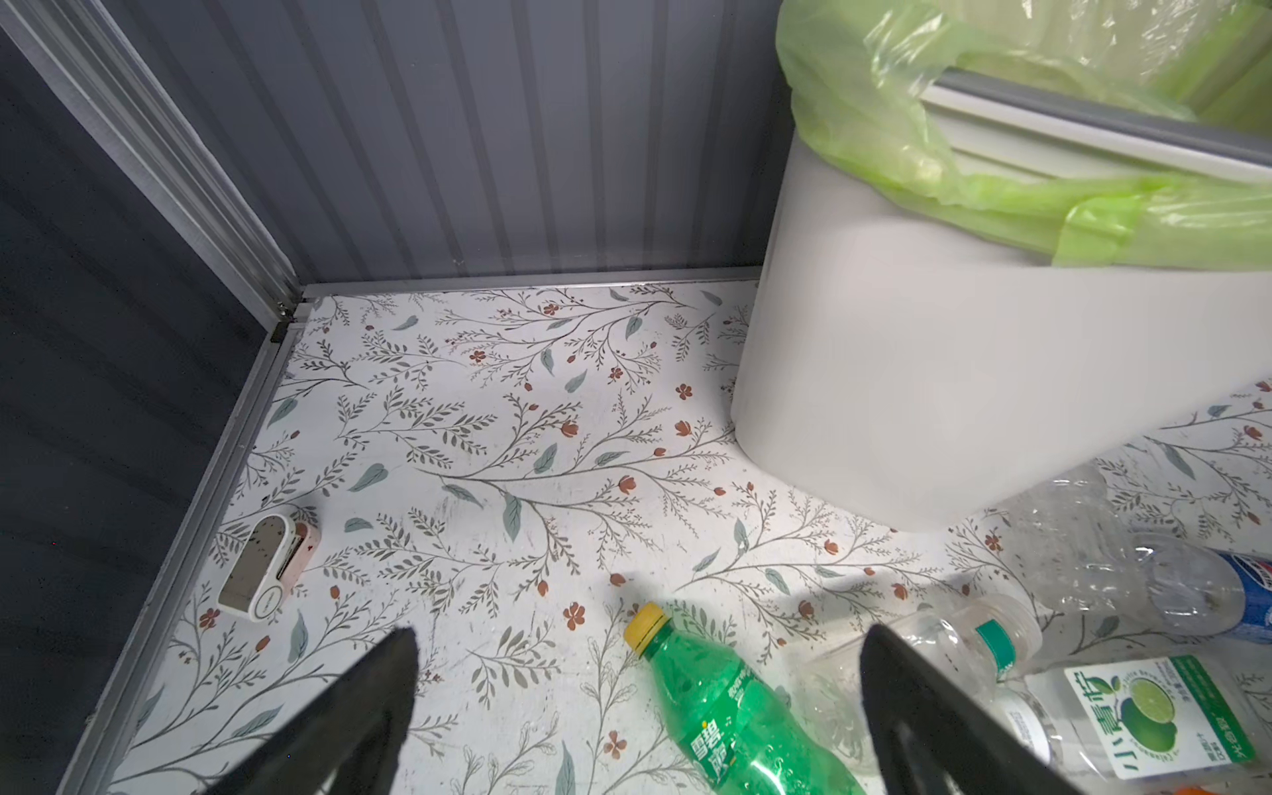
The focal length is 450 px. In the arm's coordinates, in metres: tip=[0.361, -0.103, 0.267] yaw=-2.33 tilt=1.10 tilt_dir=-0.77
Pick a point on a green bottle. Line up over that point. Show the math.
Green bottle: pixel (723, 695)
Spot straight below the gripper: (628, 721)
Offset right in the picture ≈ 0.054 m
Offset up in the picture ≈ 0.008 m
Picture right, in the arm's axes = (cos(yaw), sin(yaw)) = (cos(-2.33), sin(-2.33)) = (-0.688, -0.725)
Picture up, in the arm's axes = (-sin(yaw), cos(yaw)) = (0.725, -0.688)
Move = offset right · picture right + offset up · picture up = 0.054 · (-0.688, -0.725) + 0.008 · (0.725, -0.688) = (-0.031, -0.045) m
New position = tip + move = (0.361, -0.103) + (-0.031, -0.045) = (0.330, -0.148) m
Length of the move = √((-0.031)² + (-0.045)²) = 0.055 m
Lined up to begin with (within 0.02 m)? 0.055 ≥ 0.02, so no
